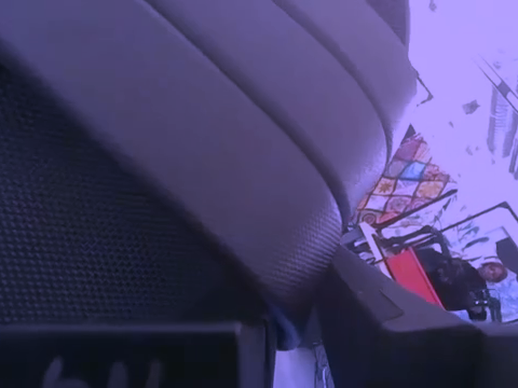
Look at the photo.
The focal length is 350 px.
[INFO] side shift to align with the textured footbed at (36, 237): Left: 6.4 centimeters
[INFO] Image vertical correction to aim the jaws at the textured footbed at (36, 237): Up
